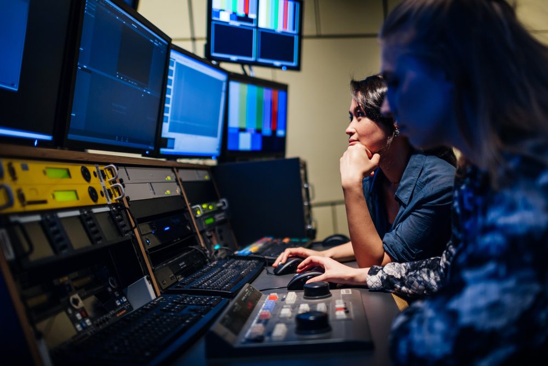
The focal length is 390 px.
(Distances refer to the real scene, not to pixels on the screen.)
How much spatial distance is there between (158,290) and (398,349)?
2.30 ft

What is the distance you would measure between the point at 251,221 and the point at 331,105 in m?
1.53

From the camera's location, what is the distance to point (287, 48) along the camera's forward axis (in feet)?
7.55

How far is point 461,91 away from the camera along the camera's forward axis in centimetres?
62

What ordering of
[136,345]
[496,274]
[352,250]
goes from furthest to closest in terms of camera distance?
[352,250], [136,345], [496,274]

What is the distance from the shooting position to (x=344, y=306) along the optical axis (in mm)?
824

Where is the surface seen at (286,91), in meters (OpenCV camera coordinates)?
(0.08, -0.56, 2.39)

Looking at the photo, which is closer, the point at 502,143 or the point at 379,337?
the point at 502,143

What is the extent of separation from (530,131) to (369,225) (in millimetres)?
777

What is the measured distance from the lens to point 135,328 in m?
0.78

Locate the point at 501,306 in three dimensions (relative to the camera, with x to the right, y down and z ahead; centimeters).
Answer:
(28, 15, 48)

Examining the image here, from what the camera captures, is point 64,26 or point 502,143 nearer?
point 502,143

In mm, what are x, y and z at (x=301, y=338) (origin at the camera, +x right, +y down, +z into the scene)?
(49, 275, 686)

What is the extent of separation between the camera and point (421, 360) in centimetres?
53

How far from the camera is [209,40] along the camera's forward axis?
1991mm

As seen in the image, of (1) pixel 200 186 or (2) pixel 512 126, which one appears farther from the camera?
(1) pixel 200 186

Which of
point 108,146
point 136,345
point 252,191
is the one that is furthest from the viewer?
point 252,191

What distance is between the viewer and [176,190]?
1432 mm

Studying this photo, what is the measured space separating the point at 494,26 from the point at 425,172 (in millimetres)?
737

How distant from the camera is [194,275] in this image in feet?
3.87

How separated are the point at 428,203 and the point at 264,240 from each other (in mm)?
776

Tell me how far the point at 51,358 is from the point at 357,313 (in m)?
0.57

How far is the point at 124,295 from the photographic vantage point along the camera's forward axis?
1.01 metres
